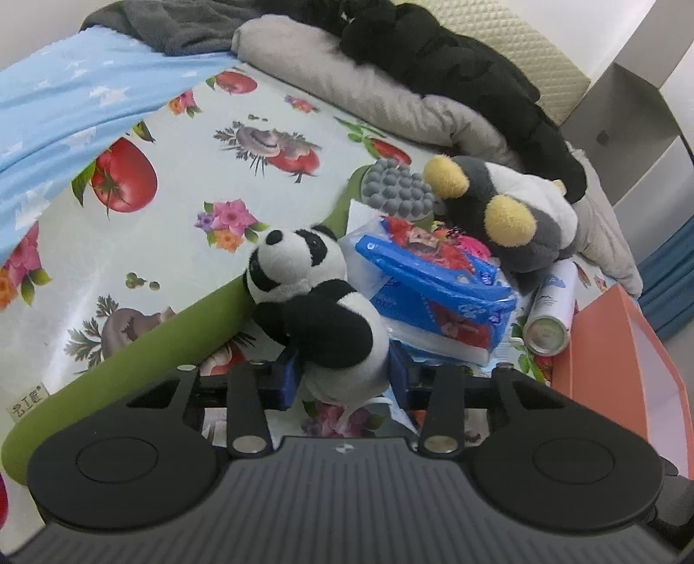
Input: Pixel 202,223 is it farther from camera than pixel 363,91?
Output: no
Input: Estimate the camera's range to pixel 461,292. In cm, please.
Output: Somewhere near 22.3 centimeters.
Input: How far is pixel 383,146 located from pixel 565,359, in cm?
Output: Somewhere around 39.5 centimeters.
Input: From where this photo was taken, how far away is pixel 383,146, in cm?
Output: Roughly 46.4 centimeters from the viewpoint.
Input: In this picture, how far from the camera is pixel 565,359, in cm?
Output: 32.8 centimeters.
